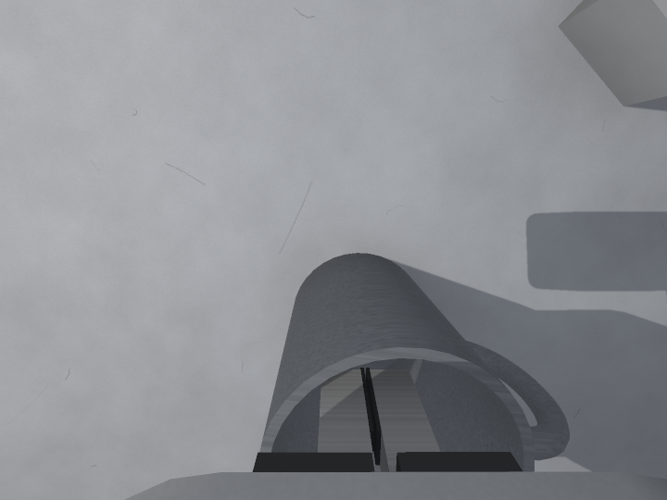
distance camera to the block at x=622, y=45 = 15.6 cm
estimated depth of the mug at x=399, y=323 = 10.1 cm
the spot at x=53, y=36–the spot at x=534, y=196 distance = 25.9 cm
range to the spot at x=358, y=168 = 18.5 cm
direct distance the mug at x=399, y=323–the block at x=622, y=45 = 16.8 cm
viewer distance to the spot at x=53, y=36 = 16.8 cm
